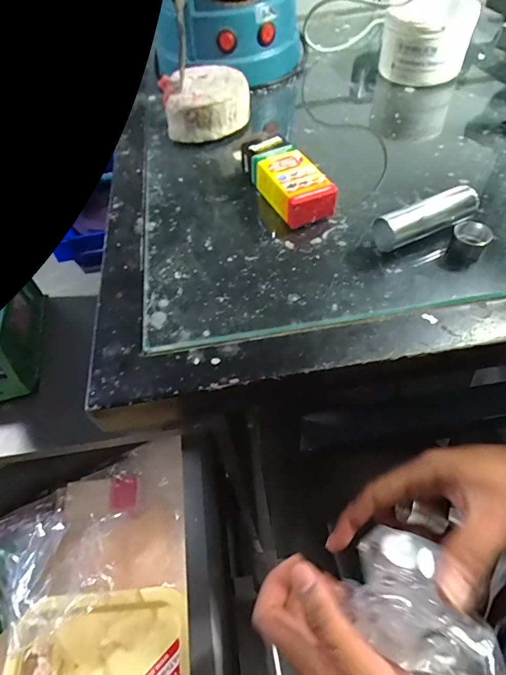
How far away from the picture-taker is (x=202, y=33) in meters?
0.42

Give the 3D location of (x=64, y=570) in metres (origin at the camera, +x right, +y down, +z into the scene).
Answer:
(-0.197, 0.243, 0.414)

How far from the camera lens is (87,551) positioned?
0.43 meters

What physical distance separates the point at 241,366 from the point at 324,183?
0.539 feet

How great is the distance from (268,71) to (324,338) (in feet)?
1.23

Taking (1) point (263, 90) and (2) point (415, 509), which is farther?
(1) point (263, 90)

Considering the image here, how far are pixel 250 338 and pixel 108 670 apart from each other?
34.4 centimetres

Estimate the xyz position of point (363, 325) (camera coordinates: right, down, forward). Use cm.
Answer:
(7.2, -0.8, 25.8)

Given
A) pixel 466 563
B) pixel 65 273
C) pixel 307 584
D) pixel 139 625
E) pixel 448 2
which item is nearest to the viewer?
pixel 466 563

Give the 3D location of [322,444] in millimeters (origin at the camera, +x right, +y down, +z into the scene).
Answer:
(63, 97, 358)

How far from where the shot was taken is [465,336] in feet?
0.81

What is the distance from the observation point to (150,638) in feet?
1.22

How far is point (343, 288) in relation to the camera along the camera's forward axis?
10.90 inches

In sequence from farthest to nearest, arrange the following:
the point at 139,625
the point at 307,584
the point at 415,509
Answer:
1. the point at 139,625
2. the point at 415,509
3. the point at 307,584

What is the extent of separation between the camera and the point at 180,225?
329 millimetres

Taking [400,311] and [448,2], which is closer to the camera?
[400,311]

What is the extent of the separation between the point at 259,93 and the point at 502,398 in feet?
1.39

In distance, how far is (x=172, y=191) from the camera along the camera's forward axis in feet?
1.18

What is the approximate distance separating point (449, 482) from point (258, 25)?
477mm

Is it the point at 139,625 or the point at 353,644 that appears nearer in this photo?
the point at 353,644

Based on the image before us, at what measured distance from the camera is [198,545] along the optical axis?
38.2cm

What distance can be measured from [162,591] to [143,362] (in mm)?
268

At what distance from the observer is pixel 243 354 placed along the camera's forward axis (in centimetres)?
25.2
